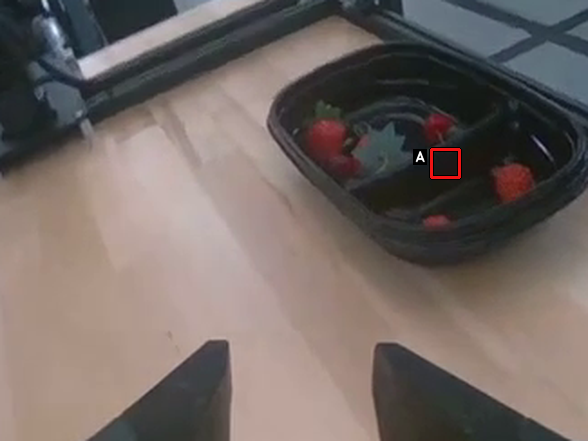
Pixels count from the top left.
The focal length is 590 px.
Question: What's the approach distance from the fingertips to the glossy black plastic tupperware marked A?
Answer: Approx. 304 millimeters.

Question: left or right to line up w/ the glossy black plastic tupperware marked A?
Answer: Hmm, right.

